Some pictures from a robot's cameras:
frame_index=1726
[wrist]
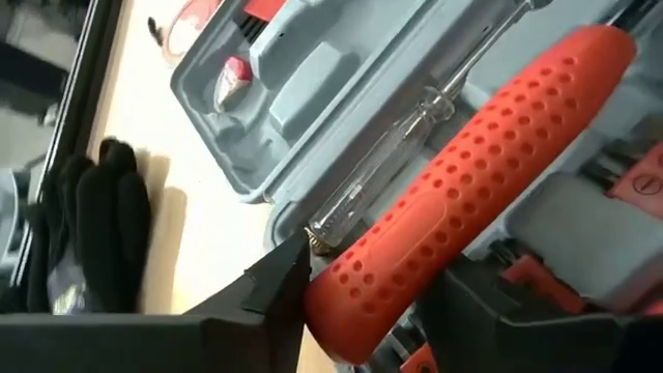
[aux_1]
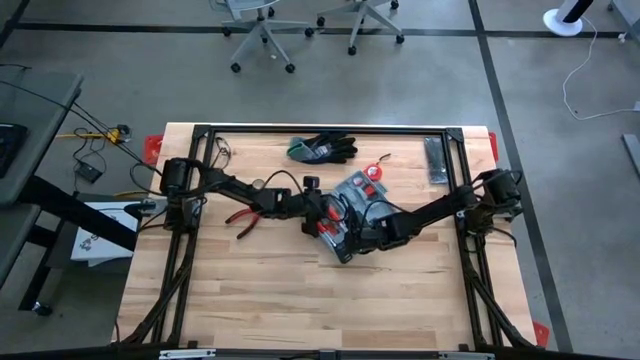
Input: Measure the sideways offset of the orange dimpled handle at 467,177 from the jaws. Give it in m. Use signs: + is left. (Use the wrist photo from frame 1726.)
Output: -0.022
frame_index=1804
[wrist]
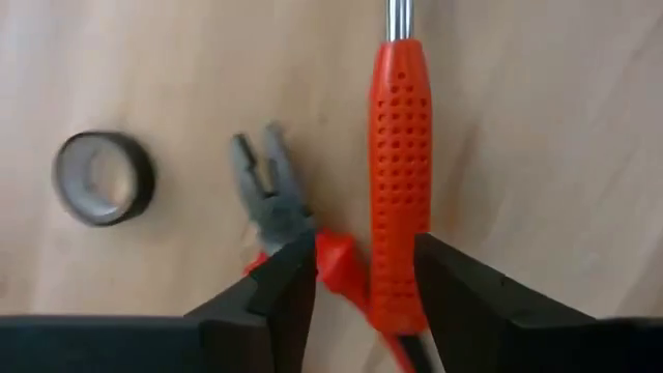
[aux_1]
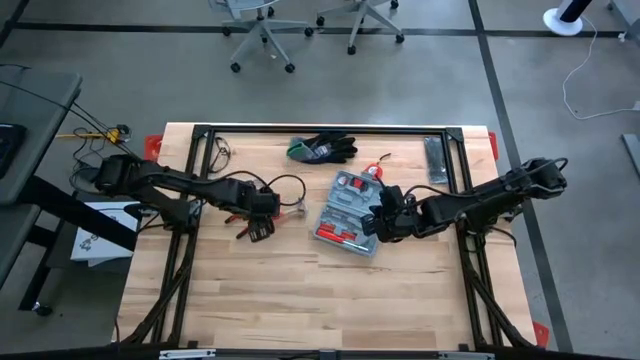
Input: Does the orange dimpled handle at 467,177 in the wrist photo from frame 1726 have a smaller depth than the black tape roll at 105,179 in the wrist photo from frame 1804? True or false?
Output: true
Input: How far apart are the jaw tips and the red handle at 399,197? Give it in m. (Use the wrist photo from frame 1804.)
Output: 0.024
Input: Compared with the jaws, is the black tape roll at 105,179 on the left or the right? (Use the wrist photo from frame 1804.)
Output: left
